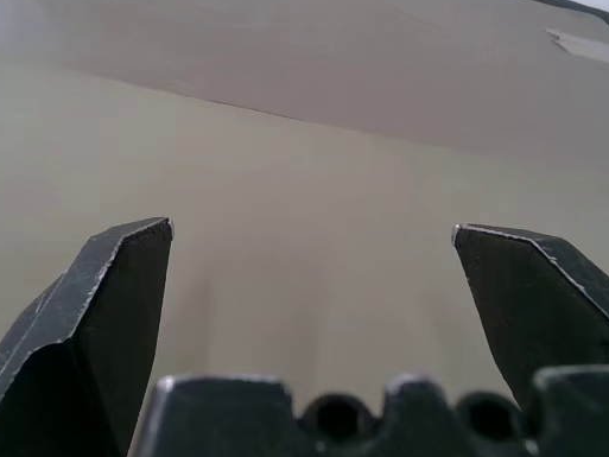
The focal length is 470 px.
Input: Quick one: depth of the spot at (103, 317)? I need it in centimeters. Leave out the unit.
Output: 6.5
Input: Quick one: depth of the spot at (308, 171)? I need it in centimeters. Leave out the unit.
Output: 20.1
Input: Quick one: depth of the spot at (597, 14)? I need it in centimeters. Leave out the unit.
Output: 60.7
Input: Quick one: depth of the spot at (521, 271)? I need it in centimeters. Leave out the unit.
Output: 8.2
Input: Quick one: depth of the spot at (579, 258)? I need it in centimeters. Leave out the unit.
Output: 7.5
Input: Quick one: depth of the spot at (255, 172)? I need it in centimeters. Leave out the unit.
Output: 19.2
